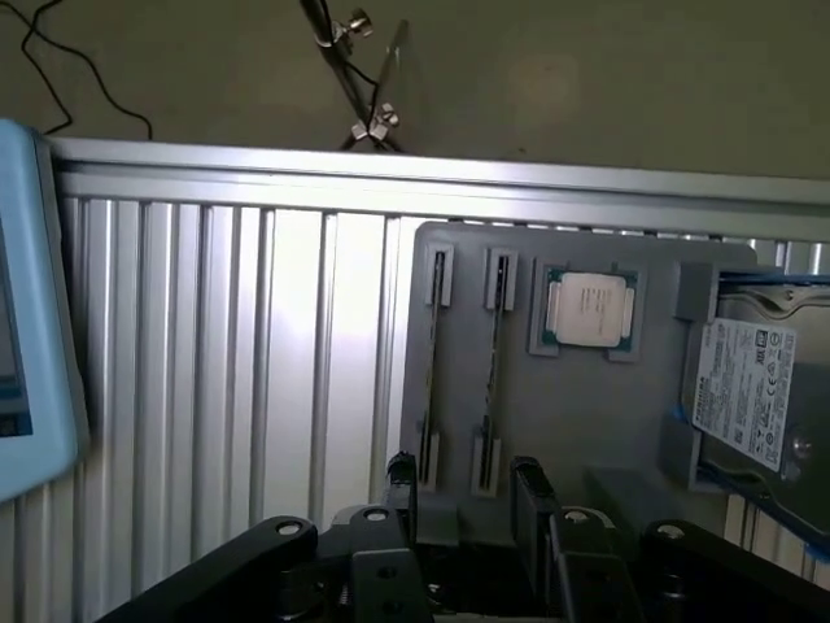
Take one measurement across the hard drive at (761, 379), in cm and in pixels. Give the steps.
Physical span: about 10.7 cm
Edge pixels: (761, 277), (761, 506)
Apparent span = 506 - 277 = 229 px
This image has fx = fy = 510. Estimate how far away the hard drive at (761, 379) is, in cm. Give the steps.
Distance = focal length * physical span / apparent span = 510 * 10.7 / 229 = 23.8 cm
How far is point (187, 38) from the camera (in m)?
1.171
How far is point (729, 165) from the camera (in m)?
1.142
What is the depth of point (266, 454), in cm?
32.8
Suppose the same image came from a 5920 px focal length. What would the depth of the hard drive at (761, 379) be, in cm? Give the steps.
Distance = focal length * physical span / apparent span = 5920 * 10.7 / 229 = 276.6 cm
